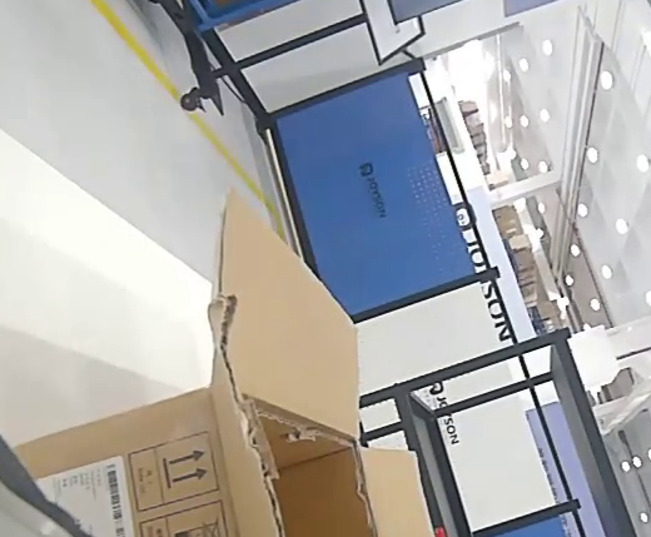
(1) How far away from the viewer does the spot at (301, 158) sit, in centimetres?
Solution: 415.9cm
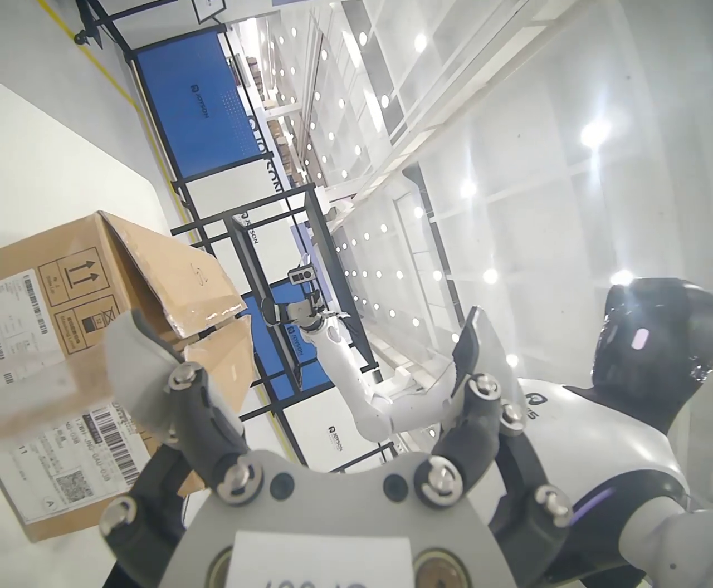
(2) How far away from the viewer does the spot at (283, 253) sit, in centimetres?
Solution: 310.5cm
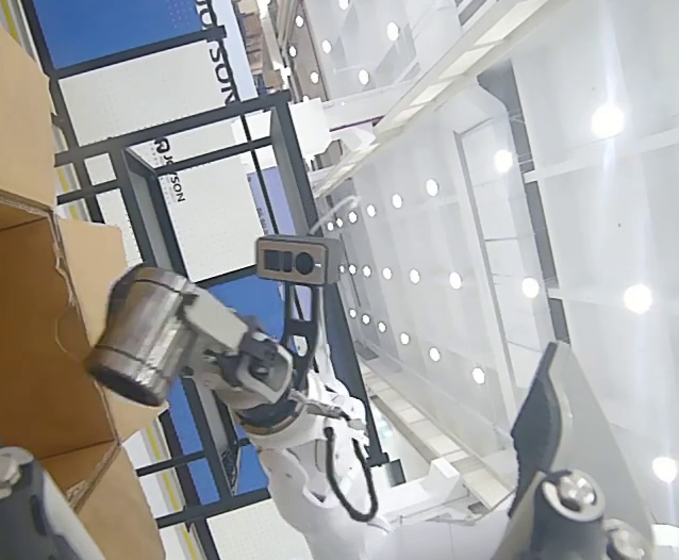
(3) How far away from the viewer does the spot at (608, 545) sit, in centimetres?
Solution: 8.1cm
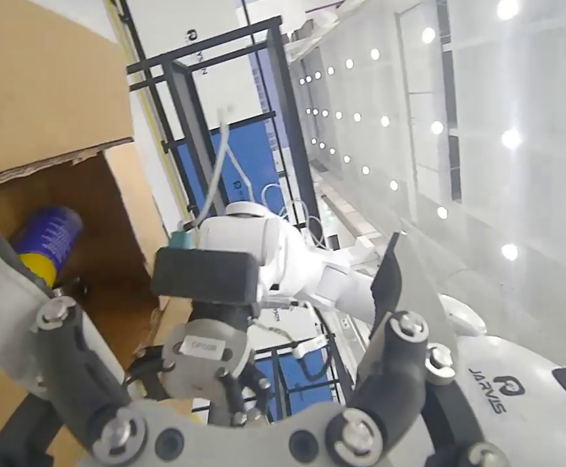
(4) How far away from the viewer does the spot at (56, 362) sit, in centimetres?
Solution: 6.4cm
